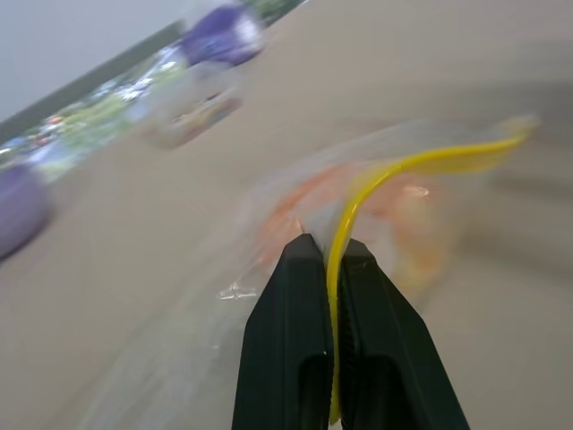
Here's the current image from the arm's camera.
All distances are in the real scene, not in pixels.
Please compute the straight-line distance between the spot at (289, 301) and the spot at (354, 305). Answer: ~1.2 cm
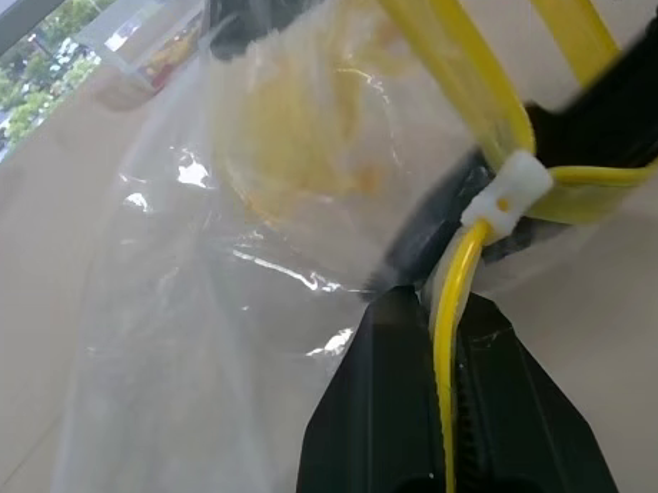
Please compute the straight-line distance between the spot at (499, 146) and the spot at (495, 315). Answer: ~2.6 cm
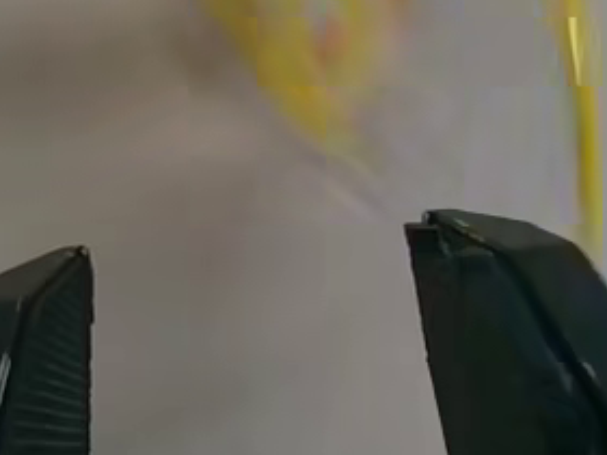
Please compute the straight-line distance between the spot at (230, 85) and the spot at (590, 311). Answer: ~12.9 cm
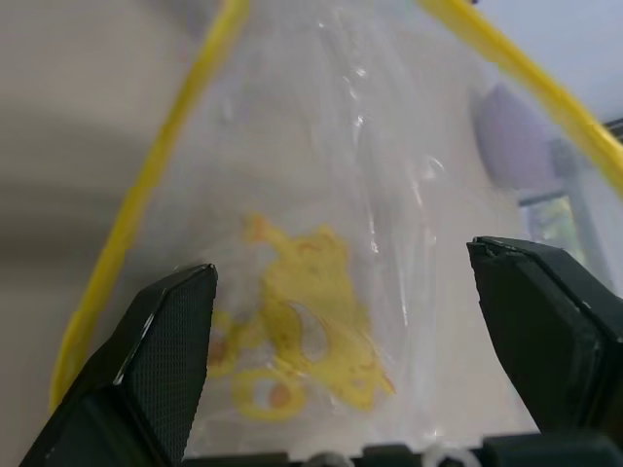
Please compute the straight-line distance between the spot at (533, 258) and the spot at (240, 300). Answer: ~7.3 cm
